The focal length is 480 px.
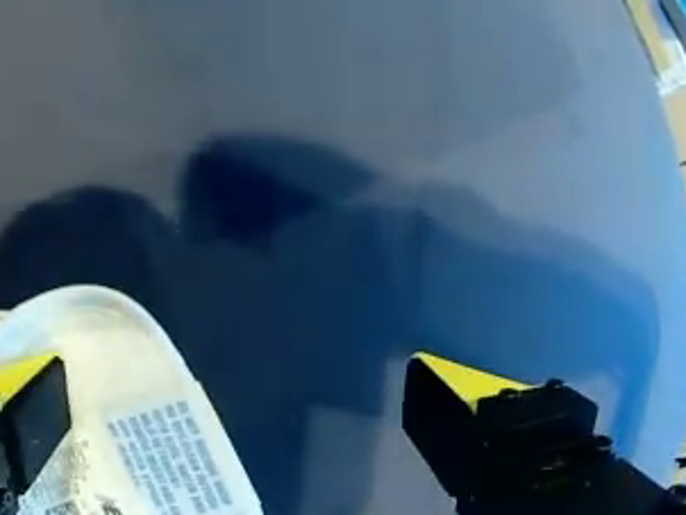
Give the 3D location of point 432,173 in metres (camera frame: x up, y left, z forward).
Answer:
(0.043, -0.048, 0.246)

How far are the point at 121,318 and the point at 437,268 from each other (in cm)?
16.1

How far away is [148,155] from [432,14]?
7.83 inches

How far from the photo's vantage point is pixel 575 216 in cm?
33.4

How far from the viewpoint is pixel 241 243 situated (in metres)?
0.184

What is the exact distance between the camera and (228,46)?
0.186 m

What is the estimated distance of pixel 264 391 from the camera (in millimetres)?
185

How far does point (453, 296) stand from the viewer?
0.248 metres

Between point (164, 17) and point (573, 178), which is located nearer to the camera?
point (164, 17)

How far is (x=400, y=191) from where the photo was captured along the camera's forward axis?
23.2cm

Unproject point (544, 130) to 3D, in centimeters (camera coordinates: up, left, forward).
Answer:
(8.6, -15.1, 32.1)

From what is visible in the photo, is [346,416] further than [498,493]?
Yes

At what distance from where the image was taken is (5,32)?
0.132 metres

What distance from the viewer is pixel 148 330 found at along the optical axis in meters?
0.129

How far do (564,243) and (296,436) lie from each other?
234 mm

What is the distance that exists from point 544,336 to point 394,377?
5.22 inches
